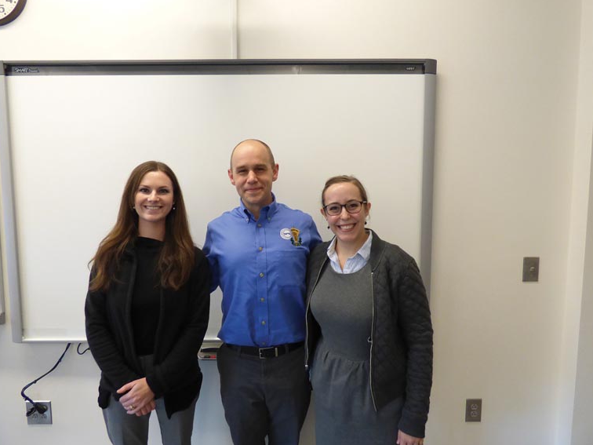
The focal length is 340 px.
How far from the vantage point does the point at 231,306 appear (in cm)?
131

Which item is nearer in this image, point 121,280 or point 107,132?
point 121,280

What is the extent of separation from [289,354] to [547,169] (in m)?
1.51

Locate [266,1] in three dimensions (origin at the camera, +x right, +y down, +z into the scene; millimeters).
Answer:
(-142, -1034, 1563)

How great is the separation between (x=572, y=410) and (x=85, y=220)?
257cm

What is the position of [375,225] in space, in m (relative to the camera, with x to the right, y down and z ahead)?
(0.38, 0.01, 1.65)

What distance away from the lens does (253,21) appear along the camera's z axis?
1.57m

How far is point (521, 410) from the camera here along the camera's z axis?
176 cm

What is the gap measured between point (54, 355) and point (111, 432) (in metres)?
0.65

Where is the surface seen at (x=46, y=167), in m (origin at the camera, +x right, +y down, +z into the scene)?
(-1.19, -0.26, 1.58)

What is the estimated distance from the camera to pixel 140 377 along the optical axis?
1.20 meters

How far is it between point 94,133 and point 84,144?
0.07m

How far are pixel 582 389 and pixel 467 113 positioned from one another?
1.48 m

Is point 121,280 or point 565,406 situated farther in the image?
point 565,406

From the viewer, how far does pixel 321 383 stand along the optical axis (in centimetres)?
120

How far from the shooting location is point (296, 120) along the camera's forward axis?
158cm

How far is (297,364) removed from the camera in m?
1.33

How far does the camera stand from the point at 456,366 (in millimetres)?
1733

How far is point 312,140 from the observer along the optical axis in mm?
1587

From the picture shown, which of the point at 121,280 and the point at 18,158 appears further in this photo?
the point at 18,158

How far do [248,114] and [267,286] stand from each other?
81 cm
